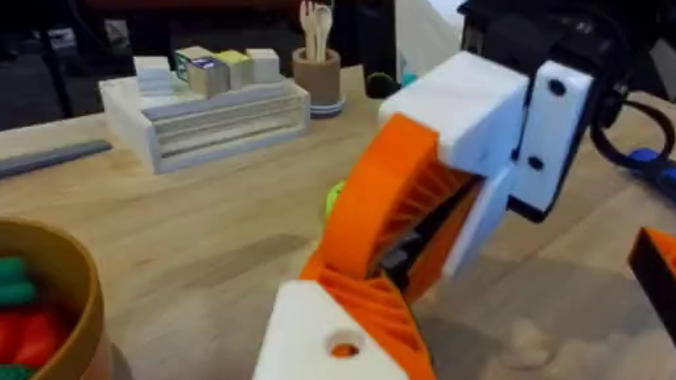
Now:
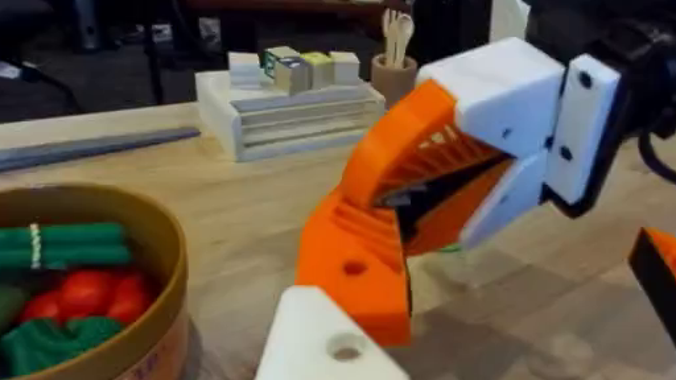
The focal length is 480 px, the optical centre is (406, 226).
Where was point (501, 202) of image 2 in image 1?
moved
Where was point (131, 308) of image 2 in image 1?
[42, 349]
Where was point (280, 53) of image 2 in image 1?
[191, 54]
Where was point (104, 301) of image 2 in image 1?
[10, 346]
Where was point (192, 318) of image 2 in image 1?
[118, 349]
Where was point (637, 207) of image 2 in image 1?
[573, 184]
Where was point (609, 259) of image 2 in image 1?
[546, 235]
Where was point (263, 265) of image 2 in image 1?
[194, 282]
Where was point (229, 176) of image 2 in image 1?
[148, 190]
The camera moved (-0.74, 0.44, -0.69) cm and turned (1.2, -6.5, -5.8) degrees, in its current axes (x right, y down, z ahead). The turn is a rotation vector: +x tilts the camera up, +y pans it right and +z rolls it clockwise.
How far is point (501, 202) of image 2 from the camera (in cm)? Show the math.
Same point in image 1: it moved, so can't triangulate
Depth ≈ 22.9 cm
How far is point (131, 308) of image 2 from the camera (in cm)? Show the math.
Same point in image 1: (42, 349)
Lens distortion: small
With the camera's turn undone = (42, 349) rotated by (-1.2, 6.5, 5.8) degrees = (110, 318)
Disparity in x = 110 - 131 = -21 px
Pixels from centre = 110 - 406 = -296 px
Depth = (focal length × move right - pixels from centre × move ahead) / disparity = (480 × (-0.74) - (-296) × (-0.69)) / (-21) = (-355.2 - 204.24) / (-21) = -559.44 / (-21) = 26.6 cm
